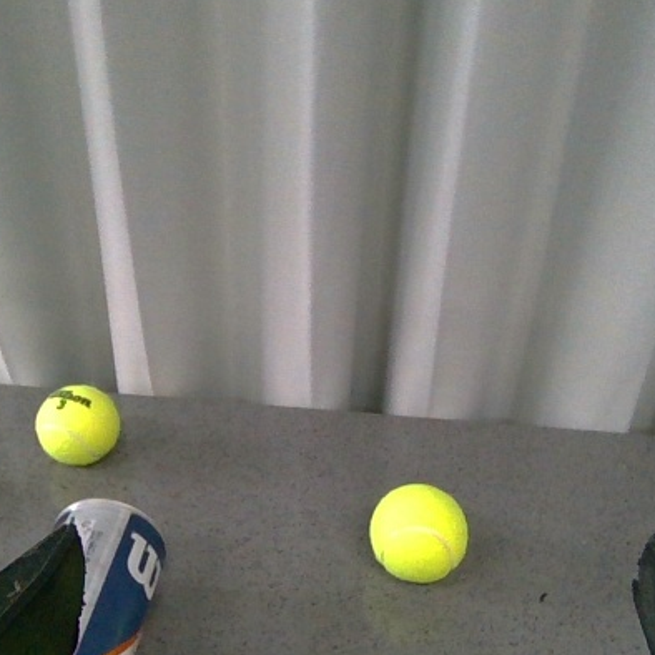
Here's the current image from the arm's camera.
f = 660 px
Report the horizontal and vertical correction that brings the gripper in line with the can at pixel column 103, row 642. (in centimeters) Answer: 11.0 cm left and 21.8 cm down
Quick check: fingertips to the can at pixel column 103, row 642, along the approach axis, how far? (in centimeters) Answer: About 16.2 cm
